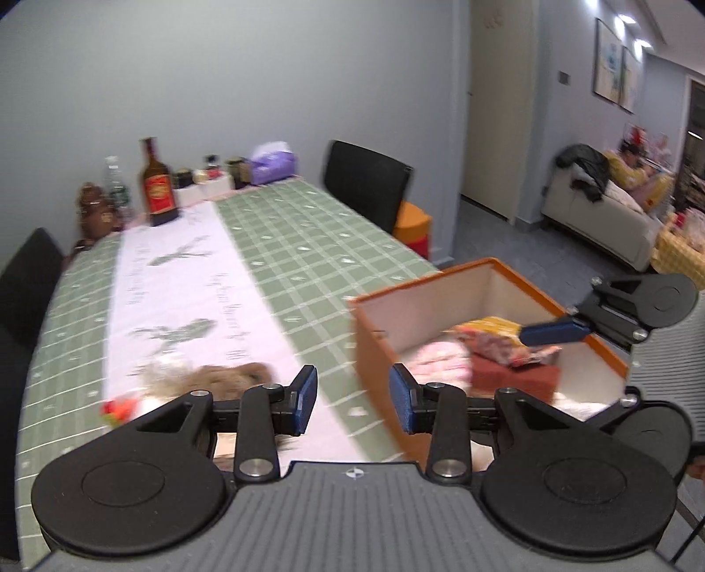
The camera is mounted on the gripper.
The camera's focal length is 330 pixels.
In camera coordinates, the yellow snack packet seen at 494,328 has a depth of 14 inches.
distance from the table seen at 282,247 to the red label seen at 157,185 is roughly 17 inches
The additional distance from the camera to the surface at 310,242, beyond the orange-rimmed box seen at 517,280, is 12 inches.
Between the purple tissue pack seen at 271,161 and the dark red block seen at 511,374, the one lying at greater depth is the purple tissue pack.
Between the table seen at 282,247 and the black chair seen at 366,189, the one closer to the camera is the table.
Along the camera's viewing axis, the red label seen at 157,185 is 29 inches out.
